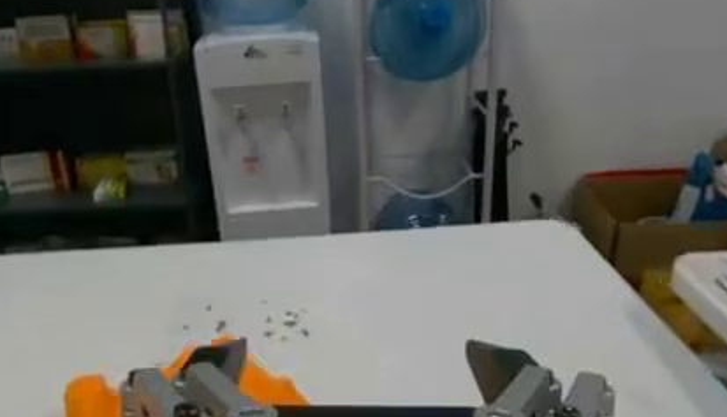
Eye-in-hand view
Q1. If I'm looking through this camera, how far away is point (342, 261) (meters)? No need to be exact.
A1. around 0.54 meters

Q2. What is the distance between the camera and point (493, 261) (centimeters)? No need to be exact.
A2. around 53 centimeters

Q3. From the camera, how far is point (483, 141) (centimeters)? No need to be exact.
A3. around 172 centimeters

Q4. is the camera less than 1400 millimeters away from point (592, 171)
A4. no

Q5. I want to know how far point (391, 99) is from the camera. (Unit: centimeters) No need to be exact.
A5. around 181 centimeters

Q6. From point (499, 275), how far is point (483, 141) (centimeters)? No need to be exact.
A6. around 126 centimeters

